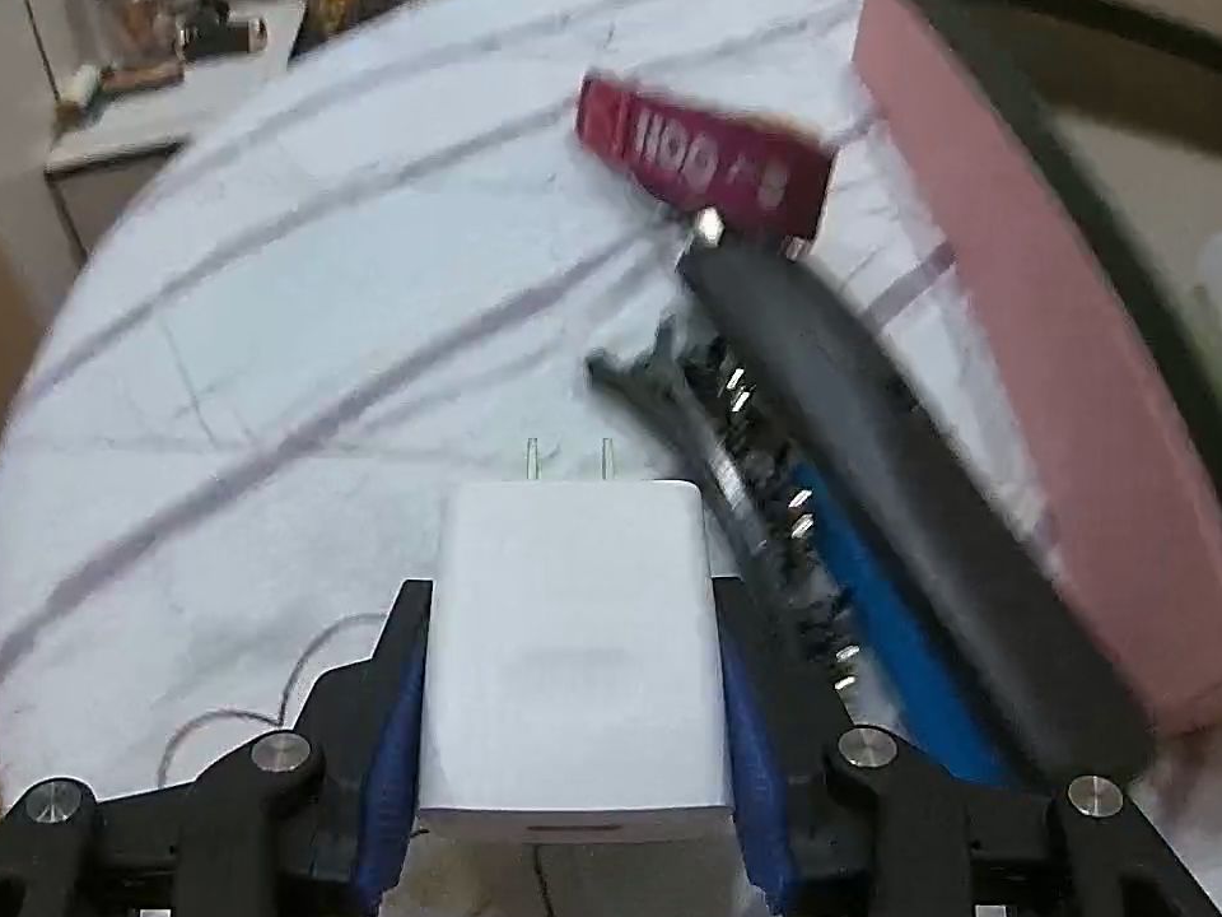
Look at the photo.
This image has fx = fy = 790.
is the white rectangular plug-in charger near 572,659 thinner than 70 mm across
Yes.
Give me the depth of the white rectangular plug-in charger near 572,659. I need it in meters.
I'd estimate 0.098 m.
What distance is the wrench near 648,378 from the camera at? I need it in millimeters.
The wrench near 648,378 sits about 170 mm away.
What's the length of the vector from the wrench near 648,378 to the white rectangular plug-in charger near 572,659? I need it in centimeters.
Roughly 8.3 cm.
